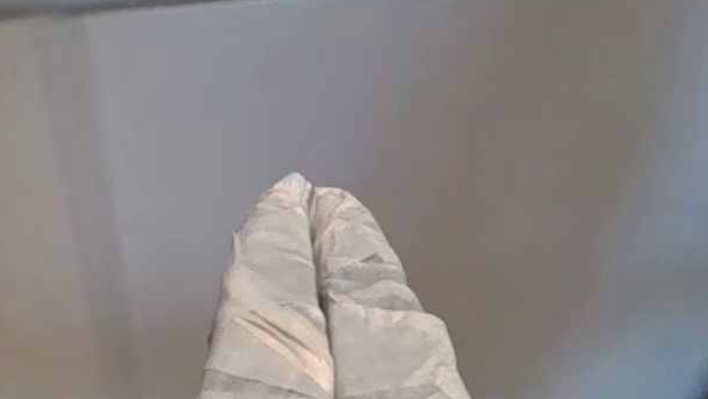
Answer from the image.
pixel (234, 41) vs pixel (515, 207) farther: Pixel (515, 207)
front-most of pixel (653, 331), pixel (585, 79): Pixel (585, 79)
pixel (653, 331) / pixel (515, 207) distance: 30 centimeters
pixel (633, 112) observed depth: 63 centimeters
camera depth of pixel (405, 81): 53 centimeters
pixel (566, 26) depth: 55 centimeters
